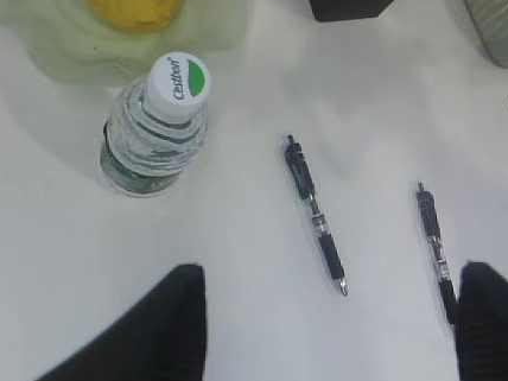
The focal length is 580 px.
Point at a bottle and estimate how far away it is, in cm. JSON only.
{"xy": [153, 132], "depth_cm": 33.5}
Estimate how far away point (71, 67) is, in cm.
44.9
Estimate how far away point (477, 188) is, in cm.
59.5
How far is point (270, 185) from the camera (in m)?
0.50
